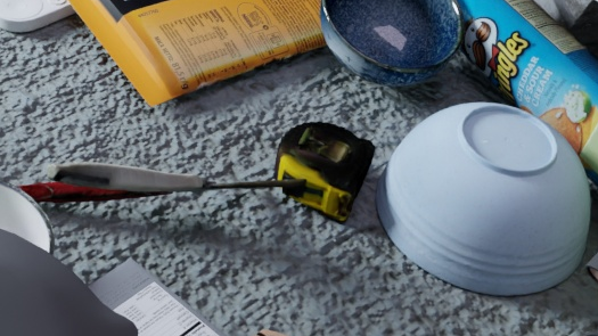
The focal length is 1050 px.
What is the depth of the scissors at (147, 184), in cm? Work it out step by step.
Edges: (22, 185), (306, 185)
Real size parallel to the image plane ≈ 17.2 cm
Apparent size = 306 − 22 = 284 px
Depth = focal length × real size / apparent size = 1050 × 17.2 / 284 = 63.6 cm
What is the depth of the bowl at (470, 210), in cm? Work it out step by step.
Edges: (377, 198), (591, 198)
Real size parallel to the image plane ≈ 14.6 cm
Apparent size = 591 − 377 = 214 px
Depth = focal length × real size / apparent size = 1050 × 14.6 / 214 = 71.6 cm
